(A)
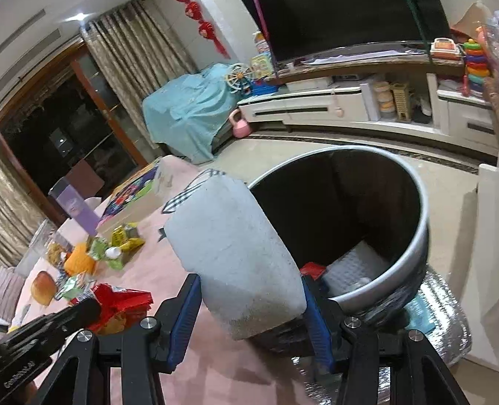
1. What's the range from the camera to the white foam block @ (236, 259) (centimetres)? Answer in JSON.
{"answer_cm": 10.0}
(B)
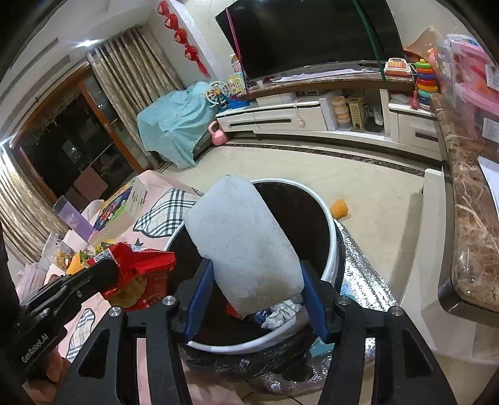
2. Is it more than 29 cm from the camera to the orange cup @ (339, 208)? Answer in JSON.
{"answer": true}
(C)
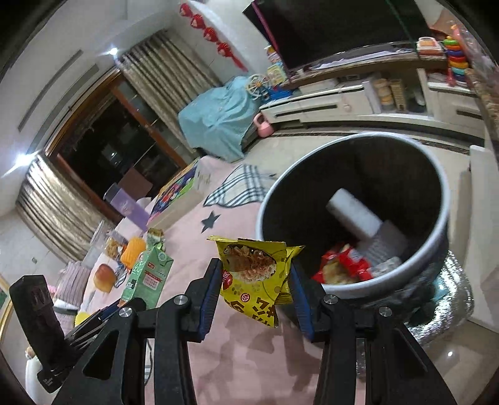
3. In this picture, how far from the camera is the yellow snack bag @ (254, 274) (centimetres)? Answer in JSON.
{"answer_cm": 10.9}
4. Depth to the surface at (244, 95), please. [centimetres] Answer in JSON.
{"answer_cm": 161.8}
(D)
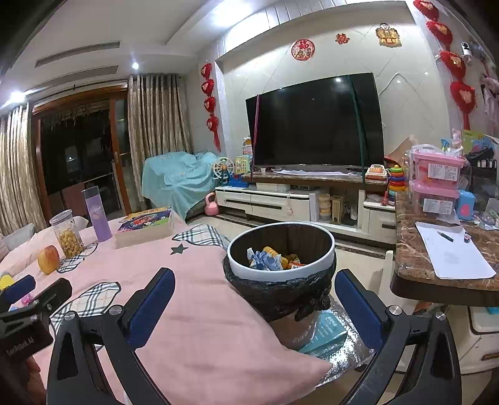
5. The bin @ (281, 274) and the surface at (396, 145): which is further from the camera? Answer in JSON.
{"answer": "surface at (396, 145)"}
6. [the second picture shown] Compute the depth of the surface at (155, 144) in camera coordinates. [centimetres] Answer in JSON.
{"answer_cm": 192.7}
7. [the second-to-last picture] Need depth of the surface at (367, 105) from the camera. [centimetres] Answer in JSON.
{"answer_cm": 84.2}
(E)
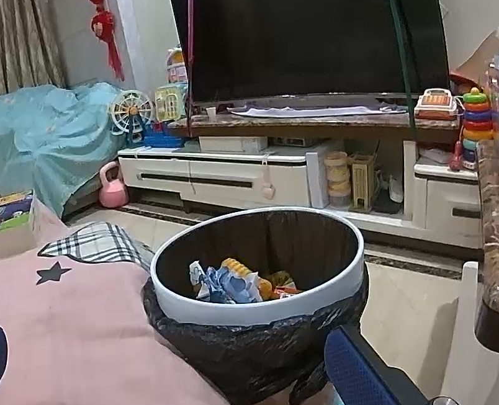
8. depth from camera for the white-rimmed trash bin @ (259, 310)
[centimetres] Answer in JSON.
{"answer_cm": 26.2}
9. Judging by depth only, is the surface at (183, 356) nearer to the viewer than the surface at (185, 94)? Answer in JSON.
{"answer": true}
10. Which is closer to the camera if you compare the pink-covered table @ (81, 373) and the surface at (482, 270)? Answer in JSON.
{"answer": "pink-covered table @ (81, 373)"}
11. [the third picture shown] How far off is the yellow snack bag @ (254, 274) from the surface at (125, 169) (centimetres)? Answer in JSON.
{"answer_cm": 381.8}
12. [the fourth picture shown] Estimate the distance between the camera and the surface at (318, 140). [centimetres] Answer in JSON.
{"answer_cm": 129.8}
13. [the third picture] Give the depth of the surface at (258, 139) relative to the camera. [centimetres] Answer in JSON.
{"answer_cm": 194.0}
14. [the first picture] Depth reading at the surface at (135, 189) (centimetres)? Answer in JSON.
{"answer_cm": 45.4}
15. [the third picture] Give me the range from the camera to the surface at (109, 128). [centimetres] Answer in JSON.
{"answer_cm": 239.5}
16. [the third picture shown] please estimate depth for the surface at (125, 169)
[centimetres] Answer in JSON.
{"answer_cm": 295.3}
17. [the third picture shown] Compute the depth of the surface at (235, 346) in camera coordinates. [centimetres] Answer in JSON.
{"answer_cm": 14.9}
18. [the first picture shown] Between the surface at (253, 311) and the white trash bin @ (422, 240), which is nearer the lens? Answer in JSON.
{"answer": "surface at (253, 311)"}
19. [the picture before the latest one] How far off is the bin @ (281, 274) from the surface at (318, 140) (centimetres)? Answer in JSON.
{"answer_cm": 129.6}
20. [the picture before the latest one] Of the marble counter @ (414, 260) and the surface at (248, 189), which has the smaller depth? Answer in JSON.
{"answer": "marble counter @ (414, 260)"}
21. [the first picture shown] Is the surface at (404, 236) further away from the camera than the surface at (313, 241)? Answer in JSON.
{"answer": false}
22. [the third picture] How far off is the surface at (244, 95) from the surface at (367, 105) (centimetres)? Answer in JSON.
{"answer_cm": 120.4}
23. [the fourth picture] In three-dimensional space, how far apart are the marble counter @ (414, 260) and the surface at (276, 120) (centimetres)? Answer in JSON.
{"answer_cm": 149.0}
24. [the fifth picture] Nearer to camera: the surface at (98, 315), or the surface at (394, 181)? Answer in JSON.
{"answer": "surface at (98, 315)"}
